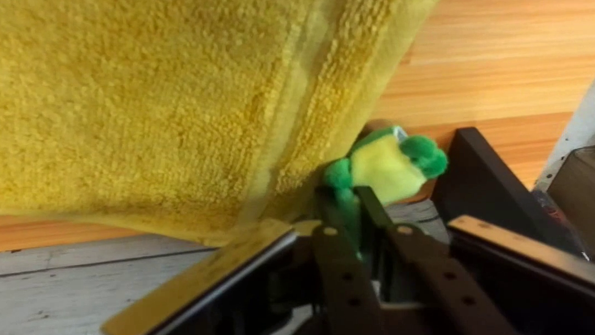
How far do you reckon the wooden counter at (503, 54) is from the grey plank wall at (42, 302)? Answer in a sentence.
I'd say 21 cm.
Please tell me whether the folded yellow towel at (123, 93) or the spot at (505, 109) is farther from the camera. Answer in a sentence.
The spot at (505, 109) lies farther out.
From the camera, how far is the green-and-yellow plush toy at (387, 169)? Answer in a sentence.
It's 16 cm away.
How far away from the viewer does the wooden counter at (503, 54) sit? Answer in a sentence.
It's about 16 cm away.
From this vantage point, how far off is the grey plank wall at (42, 302)? Answer in a sentence.
The camera is 16 cm from the grey plank wall at (42, 302).
